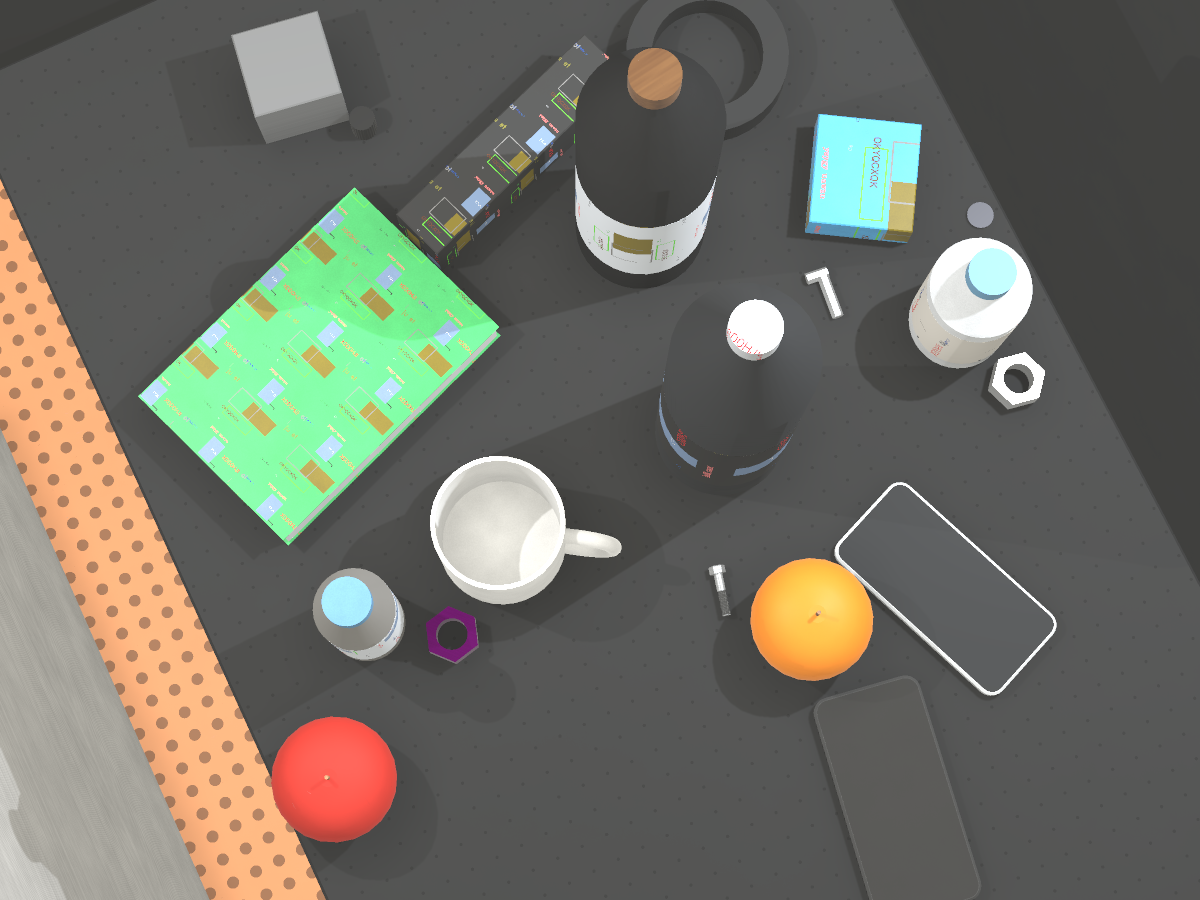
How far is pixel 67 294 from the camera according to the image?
5.051 feet

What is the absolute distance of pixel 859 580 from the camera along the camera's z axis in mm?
1506

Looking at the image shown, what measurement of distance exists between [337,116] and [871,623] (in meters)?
0.496

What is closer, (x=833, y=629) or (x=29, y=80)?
(x=833, y=629)

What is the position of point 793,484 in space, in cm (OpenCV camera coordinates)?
(12.9, 2.3, 152.2)

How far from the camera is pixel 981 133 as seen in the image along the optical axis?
2.276 metres

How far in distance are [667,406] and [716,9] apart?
1.124 feet

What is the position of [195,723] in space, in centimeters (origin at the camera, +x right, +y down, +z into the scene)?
(-40.8, 27.6, 229.8)

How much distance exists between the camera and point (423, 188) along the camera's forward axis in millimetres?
1506

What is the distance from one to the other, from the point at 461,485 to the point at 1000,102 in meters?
0.918

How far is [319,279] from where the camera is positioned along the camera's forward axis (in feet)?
4.971

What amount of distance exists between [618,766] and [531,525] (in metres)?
0.169

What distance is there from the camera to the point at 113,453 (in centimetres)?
234.5

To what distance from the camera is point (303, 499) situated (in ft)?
4.889

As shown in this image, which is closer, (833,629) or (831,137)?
(833,629)

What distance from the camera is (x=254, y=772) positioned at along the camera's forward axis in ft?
7.515
